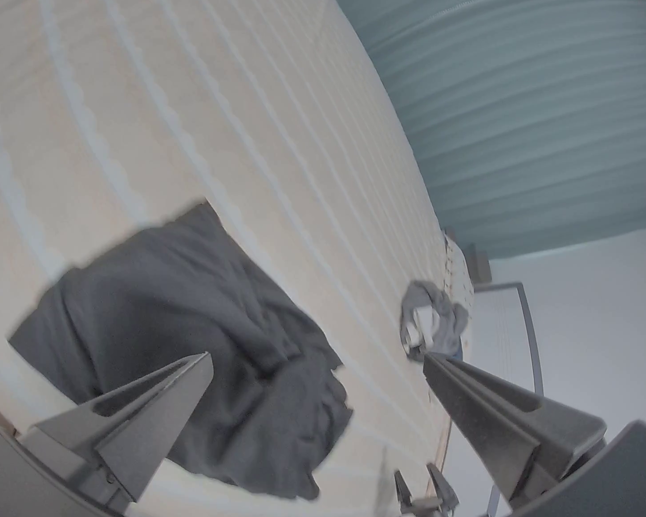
How much distance separates the camera from the spot at (339, 193)?
(a) 15.7 inches
(b) 34.5 inches
(c) 51.1 inches
(d) 23.2 inches
Answer:
a
How much distance separates the camera from the spot at (395, 248)?
(a) 47.3 inches
(b) 23.1 inches
(c) 97.0 inches
Answer:
b
How much distance separates the camera from the spot at (441, 255)?
(a) 65.7 inches
(b) 45.5 inches
Answer:
b
How much distance separates the camera from the spot at (273, 191)?
(a) 23.3 inches
(b) 15.8 inches
(c) 10.7 inches
(d) 34.3 inches
Answer:
c
